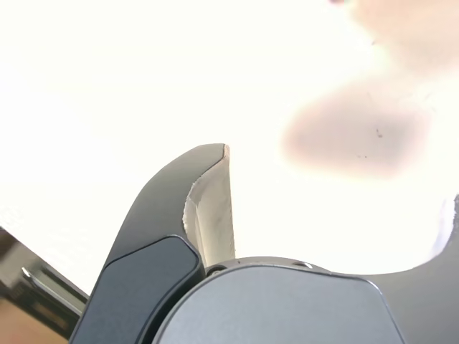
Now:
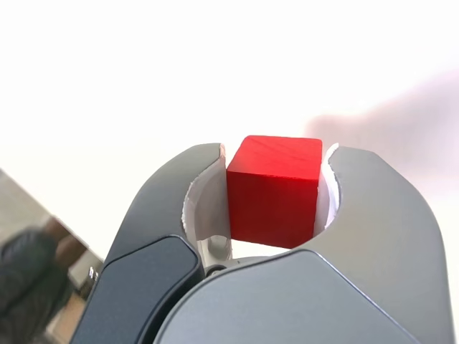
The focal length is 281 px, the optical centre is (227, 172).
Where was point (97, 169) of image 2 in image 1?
[70, 193]
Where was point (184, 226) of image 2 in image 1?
on the gripper
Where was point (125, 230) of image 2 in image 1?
on the gripper
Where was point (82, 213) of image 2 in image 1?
[44, 233]
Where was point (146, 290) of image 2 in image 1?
on the gripper
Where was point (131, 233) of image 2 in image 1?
on the gripper
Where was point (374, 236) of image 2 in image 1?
out of view
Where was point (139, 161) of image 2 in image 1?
[123, 191]
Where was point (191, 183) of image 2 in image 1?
moved
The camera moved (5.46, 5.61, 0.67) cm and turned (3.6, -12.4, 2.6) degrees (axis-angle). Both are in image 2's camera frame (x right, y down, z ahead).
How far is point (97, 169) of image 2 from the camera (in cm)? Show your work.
Same point in image 1: (70, 193)
Lens distortion: small
With the camera's turn undone = (70, 193) rotated by (-3.6, 12.4, -2.6) degrees = (143, 214)
Parallax in x = 143 − 97 = 46 px
Pixels from centre = 143 − 227 = -84 px
Depth = (focal length × move right − pixels from centre × move ahead) / parallax = (281 × 5.46 − (-84) × 0.67) / 46 = (1534.26 − (-56.28)) / 46 = 1590.54 / 46 = 34.6 cm
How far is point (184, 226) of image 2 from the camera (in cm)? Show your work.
Same point in image 1: it moves with the camera, so can't triangulate
Depth ≈ 7.7 cm
